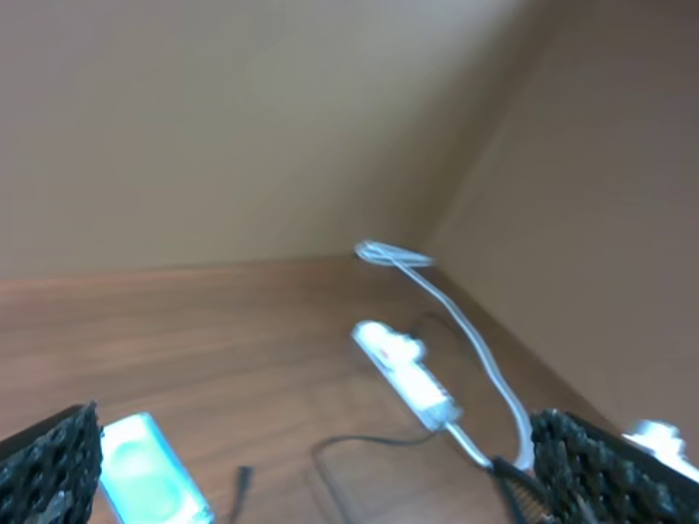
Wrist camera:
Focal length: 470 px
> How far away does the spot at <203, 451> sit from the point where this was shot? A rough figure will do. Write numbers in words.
twenty inches
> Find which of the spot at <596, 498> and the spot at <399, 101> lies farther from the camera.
the spot at <399, 101>
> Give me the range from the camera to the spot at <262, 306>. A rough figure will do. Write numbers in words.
thirty inches
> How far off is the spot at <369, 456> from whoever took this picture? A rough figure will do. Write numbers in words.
twenty-four inches
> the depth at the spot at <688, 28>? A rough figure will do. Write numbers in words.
thirty-two inches
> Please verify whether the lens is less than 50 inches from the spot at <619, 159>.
yes
